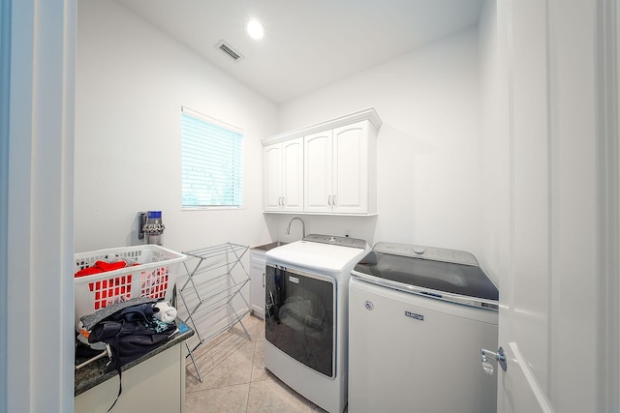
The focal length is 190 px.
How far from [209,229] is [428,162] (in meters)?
2.31

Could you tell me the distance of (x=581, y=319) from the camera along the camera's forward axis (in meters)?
0.33

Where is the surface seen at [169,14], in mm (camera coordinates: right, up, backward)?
(-1131, 1547, -1504)

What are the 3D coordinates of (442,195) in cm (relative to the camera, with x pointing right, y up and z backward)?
(122, 10, -172)

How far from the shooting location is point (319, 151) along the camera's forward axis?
205 cm

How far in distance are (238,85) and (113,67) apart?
1.12 metres

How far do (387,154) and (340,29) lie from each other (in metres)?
1.19

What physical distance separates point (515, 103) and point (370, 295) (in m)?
1.11

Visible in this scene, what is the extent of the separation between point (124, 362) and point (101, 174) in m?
1.27

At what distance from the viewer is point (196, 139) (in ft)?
6.31

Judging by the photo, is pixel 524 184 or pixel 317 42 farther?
pixel 317 42

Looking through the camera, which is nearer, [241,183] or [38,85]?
[38,85]

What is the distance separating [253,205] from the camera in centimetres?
246

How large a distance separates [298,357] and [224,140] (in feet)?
7.38

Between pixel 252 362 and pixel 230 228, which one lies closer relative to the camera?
pixel 252 362

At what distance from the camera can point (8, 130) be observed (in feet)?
1.01

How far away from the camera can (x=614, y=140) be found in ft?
0.93

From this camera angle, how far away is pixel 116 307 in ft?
2.93

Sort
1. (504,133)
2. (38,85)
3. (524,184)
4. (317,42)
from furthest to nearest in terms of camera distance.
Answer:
(317,42)
(504,133)
(524,184)
(38,85)

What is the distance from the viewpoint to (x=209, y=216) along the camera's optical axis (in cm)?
201

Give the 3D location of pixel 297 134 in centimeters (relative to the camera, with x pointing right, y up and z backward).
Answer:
(-14, 83, -218)

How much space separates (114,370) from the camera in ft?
2.61

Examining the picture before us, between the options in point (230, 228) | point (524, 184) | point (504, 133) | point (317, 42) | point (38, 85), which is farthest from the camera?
point (230, 228)
